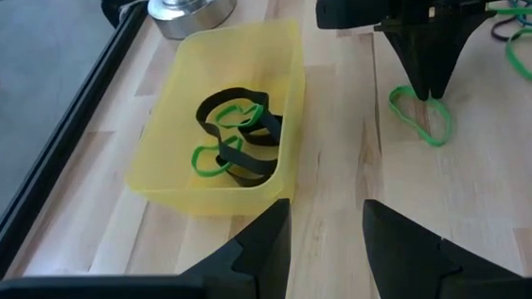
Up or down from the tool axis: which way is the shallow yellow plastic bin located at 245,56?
Go up.
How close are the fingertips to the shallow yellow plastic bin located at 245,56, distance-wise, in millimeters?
Around 270 millimeters, I'd say.
